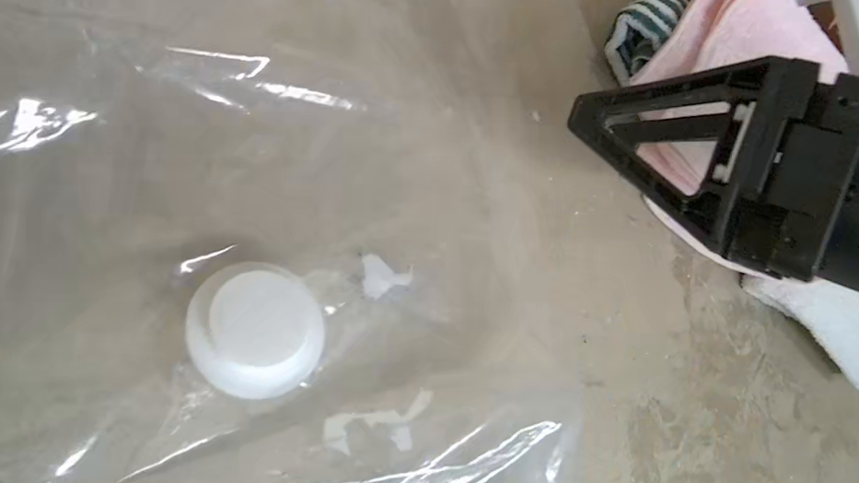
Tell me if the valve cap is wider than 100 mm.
no

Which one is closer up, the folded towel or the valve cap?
the valve cap

